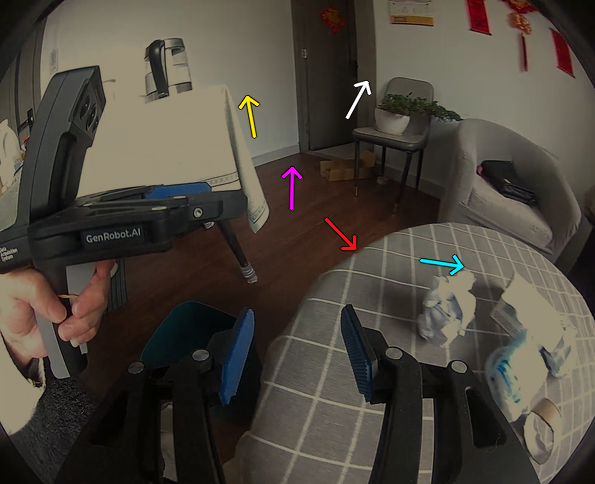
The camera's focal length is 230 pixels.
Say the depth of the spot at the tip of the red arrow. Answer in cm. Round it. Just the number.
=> 105
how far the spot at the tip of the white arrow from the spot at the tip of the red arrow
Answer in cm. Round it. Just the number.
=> 227
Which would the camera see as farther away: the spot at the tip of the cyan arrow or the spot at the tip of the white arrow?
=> spot at the tip of the white arrow
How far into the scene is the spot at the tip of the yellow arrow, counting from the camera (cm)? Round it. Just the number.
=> 161
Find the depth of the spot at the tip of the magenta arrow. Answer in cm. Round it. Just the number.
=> 190
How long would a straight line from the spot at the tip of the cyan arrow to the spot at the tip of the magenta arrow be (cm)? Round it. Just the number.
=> 186
